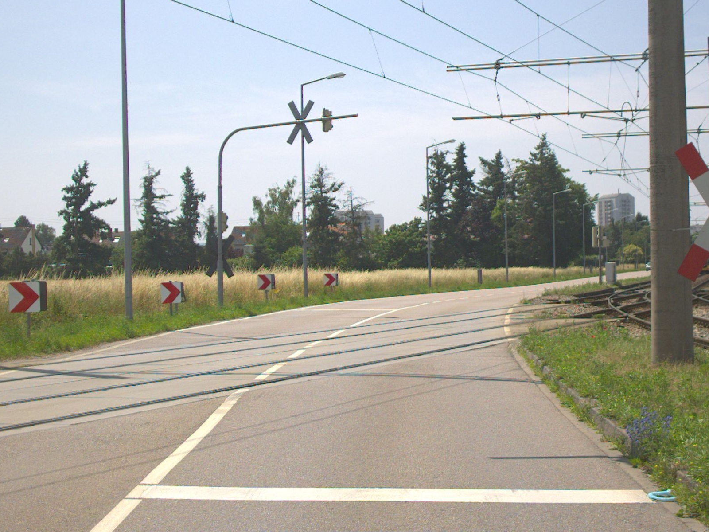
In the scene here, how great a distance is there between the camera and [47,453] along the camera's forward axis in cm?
1125

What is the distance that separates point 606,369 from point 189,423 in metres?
5.75

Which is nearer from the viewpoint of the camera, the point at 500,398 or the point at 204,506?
the point at 204,506

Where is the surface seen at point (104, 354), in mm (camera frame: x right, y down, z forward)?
(-3922, 1378, 23833)

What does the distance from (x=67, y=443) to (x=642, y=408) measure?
4.68m

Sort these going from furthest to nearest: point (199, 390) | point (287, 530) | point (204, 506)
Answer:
point (199, 390), point (204, 506), point (287, 530)

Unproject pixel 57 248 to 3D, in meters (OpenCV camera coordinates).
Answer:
(-4.91, -0.28, 25.14)

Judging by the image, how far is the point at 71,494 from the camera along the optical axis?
30.8 feet

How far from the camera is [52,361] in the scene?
22451 mm

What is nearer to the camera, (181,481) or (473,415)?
(181,481)

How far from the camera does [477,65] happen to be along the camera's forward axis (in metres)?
45.7

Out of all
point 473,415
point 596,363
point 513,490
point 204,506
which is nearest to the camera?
point 204,506

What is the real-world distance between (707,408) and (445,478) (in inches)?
126

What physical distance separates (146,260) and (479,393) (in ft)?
59.3

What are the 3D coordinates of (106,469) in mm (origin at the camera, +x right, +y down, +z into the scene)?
(-1715, 1399, 10500)

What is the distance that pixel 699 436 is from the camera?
1044 centimetres

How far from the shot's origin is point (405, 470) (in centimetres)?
1068

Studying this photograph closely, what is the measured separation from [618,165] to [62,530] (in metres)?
63.9

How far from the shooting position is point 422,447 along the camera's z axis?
1186cm

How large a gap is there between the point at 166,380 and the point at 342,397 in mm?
3294

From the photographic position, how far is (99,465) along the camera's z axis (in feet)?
35.2

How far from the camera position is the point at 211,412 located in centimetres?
1407
